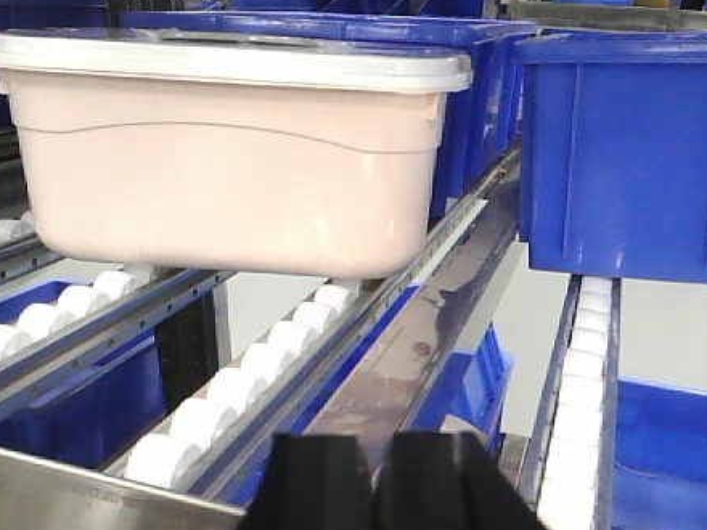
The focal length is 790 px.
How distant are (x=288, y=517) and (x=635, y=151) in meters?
0.522

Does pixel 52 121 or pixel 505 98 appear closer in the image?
pixel 52 121

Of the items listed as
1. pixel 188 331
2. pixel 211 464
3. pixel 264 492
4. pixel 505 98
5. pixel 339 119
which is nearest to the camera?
pixel 264 492

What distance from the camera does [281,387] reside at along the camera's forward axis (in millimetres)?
424

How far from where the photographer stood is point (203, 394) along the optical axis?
0.404 m

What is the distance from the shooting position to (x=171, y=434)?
1.197 ft

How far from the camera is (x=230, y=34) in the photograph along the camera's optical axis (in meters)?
0.627

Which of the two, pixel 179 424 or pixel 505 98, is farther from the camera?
pixel 505 98

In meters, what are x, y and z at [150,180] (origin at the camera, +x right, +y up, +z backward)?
(-0.133, 0.055, -0.525)

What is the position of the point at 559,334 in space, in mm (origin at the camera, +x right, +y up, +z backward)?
(132, -45, -508)

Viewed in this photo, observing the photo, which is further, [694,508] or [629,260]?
[694,508]

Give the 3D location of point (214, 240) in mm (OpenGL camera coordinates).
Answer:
(-94, 17, -539)

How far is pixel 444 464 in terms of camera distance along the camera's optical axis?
108 millimetres

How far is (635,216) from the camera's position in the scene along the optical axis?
57.6 centimetres

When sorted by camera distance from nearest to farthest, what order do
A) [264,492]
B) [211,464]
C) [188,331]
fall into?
1. [264,492]
2. [211,464]
3. [188,331]

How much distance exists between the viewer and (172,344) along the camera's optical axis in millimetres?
1242

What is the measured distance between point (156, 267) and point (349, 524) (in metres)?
0.506

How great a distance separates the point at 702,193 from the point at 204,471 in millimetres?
398

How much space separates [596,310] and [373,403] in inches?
9.82

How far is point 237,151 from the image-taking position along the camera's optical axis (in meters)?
0.510

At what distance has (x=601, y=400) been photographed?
0.426 m

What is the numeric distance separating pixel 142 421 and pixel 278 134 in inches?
34.52

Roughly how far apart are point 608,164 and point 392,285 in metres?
0.176
